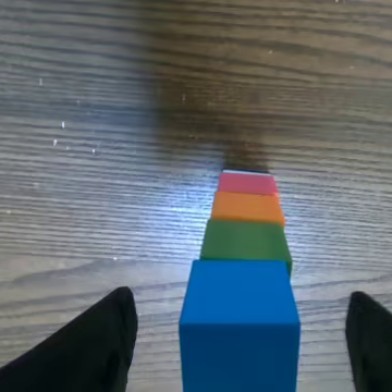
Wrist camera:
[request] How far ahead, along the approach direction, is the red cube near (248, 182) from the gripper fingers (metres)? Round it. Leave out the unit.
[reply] 0.07
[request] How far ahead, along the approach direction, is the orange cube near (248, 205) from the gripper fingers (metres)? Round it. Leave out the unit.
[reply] 0.04
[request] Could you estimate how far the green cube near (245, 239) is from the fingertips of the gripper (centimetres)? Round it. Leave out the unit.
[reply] 2
